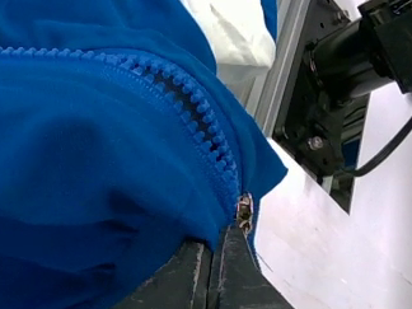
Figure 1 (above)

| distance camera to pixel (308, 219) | 39.7 centimetres. |
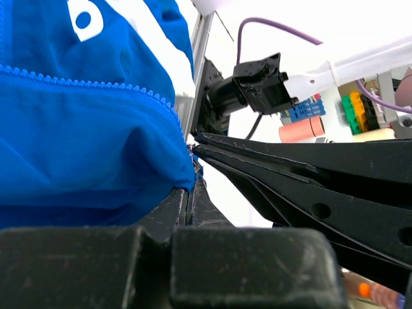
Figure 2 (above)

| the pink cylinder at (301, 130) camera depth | 80.0 centimetres. |
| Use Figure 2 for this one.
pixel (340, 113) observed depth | 255.1 centimetres. |
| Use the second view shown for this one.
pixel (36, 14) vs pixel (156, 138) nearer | Pixel (156, 138). |
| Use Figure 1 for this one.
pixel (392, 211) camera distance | 49.9 centimetres. |
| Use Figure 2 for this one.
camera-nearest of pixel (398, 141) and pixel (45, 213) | Pixel (398, 141). |
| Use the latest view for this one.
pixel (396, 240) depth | 9.9 centimetres. |
